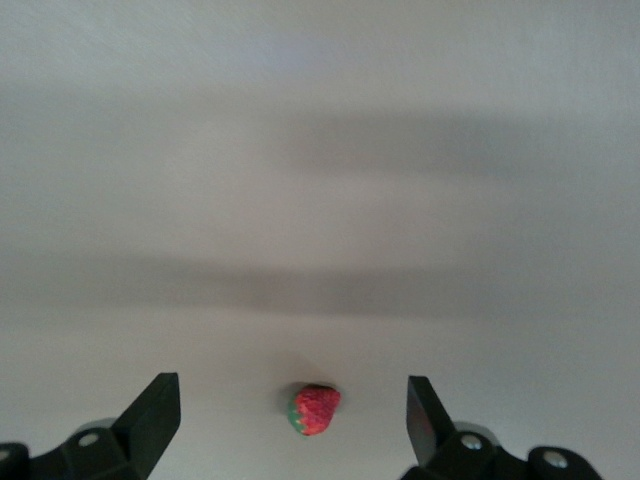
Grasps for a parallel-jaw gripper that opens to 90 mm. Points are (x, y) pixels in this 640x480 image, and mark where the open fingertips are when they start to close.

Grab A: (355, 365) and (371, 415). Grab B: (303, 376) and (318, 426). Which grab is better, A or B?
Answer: B

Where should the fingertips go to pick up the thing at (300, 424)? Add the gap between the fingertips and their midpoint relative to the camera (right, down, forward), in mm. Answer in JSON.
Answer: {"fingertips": [[273, 382], [350, 422]], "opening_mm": 68, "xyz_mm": [-7, 118, 281]}

